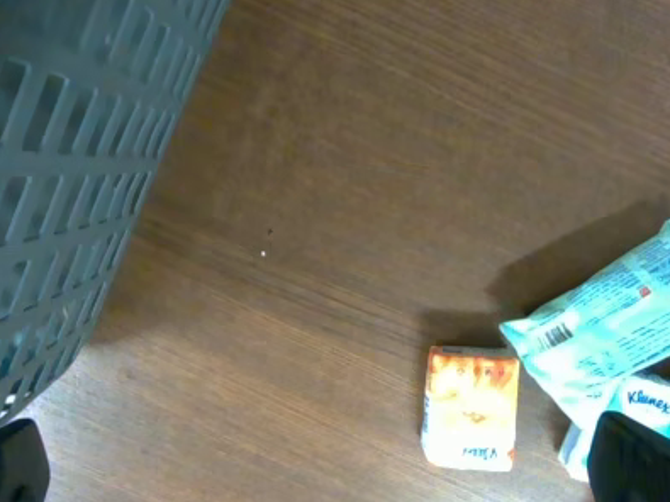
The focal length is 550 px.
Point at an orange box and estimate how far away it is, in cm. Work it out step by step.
Pixel: (474, 375)
Edges: (467, 469), (474, 349)
Size in pixels = sqrt((474 - 467)**2 + (469 - 349)**2) = 120 px
True size ~ 7.8 cm
Distance from the camera = focal length * true size / size in pixels = 550 * 7.8 / 120 = 35.8 cm
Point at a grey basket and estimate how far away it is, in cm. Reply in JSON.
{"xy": [9, 56], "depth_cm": 16.0}
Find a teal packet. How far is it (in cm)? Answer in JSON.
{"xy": [650, 309], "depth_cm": 31.6}
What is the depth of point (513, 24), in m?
0.347
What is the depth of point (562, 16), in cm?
34.3
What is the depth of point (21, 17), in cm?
15.7
